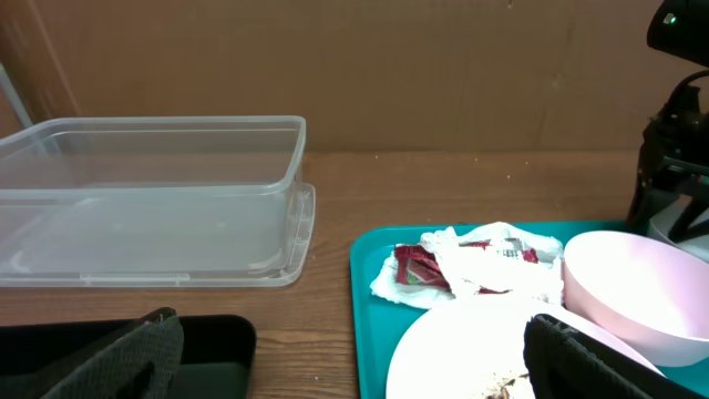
Q: Turned upside down by a half turn, would the image show the bowl at (636, 282) in its left half?
A: yes
Q: Suppose the image is cut in two down the middle and only the right piece is saved. Is the bowl at (636, 282) in the saved piece?
A: yes
